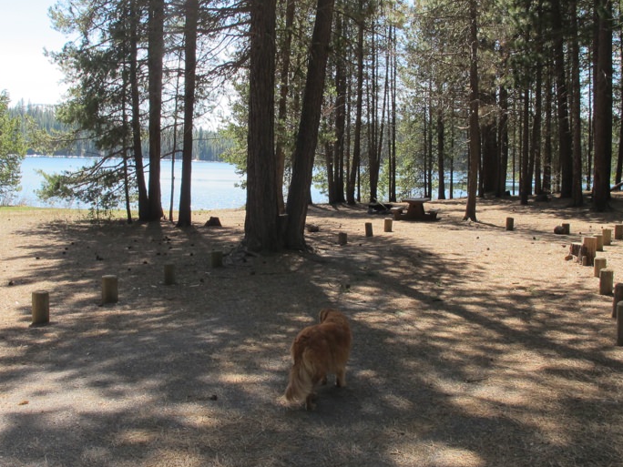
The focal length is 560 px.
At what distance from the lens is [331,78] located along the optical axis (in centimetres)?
2217

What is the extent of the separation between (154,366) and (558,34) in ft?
61.4

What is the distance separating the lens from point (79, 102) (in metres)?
17.1

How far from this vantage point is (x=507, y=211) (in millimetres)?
20861

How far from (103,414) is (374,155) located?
2705 cm

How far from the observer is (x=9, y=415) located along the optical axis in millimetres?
4286

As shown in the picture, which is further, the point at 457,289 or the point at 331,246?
the point at 331,246

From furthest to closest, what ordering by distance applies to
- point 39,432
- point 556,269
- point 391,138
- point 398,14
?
point 391,138 → point 398,14 → point 556,269 → point 39,432

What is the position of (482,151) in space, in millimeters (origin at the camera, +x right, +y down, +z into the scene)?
(9239, -4470, 30409)

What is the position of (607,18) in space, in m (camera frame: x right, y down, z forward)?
(8.82, -6.42, 16.56)

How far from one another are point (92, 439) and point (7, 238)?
13.3m

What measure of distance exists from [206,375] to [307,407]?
1.21m

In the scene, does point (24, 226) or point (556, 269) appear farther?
point (24, 226)

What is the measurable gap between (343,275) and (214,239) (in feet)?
18.1

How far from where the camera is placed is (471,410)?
428 centimetres

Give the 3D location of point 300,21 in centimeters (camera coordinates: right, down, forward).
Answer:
(-29, -545, 1402)

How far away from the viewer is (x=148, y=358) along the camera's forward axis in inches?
221

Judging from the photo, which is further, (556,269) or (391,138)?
(391,138)

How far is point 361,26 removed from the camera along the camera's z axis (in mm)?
10893

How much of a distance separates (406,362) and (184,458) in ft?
8.19

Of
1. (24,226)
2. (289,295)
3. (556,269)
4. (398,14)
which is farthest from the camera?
(24,226)

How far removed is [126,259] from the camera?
38.4 feet

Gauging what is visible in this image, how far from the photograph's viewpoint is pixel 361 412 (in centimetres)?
428
